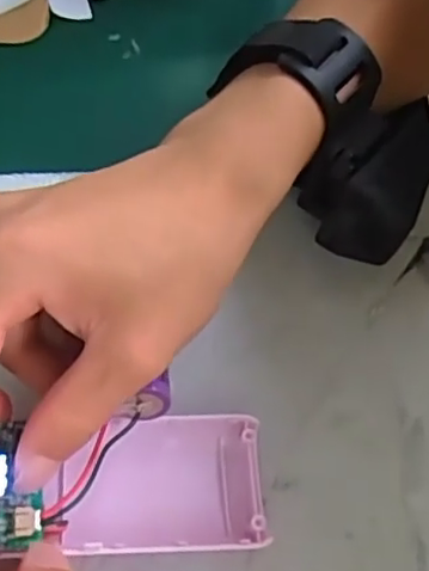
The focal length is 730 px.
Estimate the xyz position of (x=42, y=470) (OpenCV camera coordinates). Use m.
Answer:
(-0.053, 0.056, 0.227)

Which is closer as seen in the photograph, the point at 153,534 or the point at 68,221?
the point at 68,221

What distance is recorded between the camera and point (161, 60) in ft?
1.219

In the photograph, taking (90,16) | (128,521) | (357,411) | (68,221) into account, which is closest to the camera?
(68,221)

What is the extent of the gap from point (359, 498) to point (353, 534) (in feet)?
0.039

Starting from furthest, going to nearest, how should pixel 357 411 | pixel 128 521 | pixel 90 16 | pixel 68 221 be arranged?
pixel 90 16 > pixel 357 411 > pixel 128 521 > pixel 68 221

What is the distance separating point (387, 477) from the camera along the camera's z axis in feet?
0.870

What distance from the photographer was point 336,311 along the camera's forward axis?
294mm

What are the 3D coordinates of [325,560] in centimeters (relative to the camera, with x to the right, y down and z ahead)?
(3.6, 9.0, 25.4)

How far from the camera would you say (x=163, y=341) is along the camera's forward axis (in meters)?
0.220

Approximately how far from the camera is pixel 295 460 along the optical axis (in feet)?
0.880

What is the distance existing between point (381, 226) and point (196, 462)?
107mm

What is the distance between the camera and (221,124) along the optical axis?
24.5 centimetres

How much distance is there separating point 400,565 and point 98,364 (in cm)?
12.2

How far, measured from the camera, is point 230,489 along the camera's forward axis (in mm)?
257

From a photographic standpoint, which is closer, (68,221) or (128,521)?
(68,221)

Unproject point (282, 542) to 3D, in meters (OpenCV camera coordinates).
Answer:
(0.022, 0.086, 0.256)

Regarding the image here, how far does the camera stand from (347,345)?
288 millimetres

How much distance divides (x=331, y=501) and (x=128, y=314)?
0.104 meters

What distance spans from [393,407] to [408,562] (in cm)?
5.2

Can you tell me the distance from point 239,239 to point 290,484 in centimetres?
9.3

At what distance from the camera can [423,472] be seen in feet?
0.870

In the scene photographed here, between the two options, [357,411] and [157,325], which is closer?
[157,325]
